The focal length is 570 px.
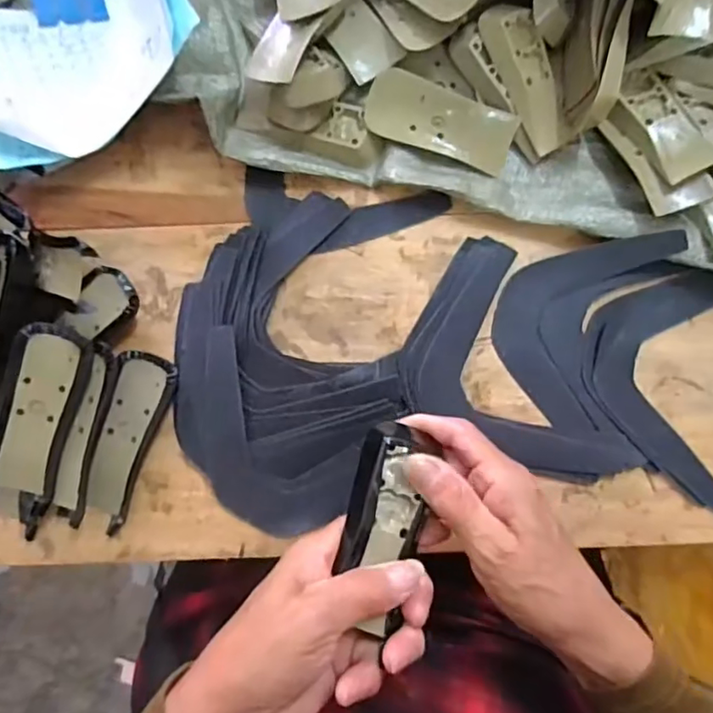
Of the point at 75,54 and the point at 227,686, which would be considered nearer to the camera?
the point at 227,686

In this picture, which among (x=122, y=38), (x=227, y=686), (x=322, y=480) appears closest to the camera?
(x=227, y=686)

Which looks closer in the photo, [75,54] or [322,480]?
[322,480]

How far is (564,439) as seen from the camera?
1.280 feet

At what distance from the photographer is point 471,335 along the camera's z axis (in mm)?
400

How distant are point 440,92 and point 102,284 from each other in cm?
27.6

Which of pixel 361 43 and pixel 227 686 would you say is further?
pixel 361 43

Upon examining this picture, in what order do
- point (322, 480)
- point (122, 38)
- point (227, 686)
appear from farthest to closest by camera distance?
point (122, 38) > point (322, 480) > point (227, 686)

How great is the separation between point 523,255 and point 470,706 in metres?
0.285

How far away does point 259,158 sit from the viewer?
16.08 inches

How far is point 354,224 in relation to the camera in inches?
16.36

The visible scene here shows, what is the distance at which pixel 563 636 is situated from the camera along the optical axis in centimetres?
27.3

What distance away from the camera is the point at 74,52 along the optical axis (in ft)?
1.410

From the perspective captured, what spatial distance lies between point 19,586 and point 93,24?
1031mm

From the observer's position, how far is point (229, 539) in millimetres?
384

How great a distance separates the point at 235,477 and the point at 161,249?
17.4cm

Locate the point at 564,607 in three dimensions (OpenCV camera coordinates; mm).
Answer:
(99, 119, 272)

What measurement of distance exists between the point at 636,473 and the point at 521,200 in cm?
20.4

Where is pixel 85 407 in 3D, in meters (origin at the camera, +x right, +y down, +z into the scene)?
(-0.176, 0.033, 0.371)

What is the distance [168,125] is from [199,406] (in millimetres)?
219

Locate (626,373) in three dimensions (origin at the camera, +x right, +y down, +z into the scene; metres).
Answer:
(0.187, 0.011, 0.395)

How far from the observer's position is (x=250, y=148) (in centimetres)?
41.1

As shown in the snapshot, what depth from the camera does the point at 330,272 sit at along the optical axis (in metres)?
0.412
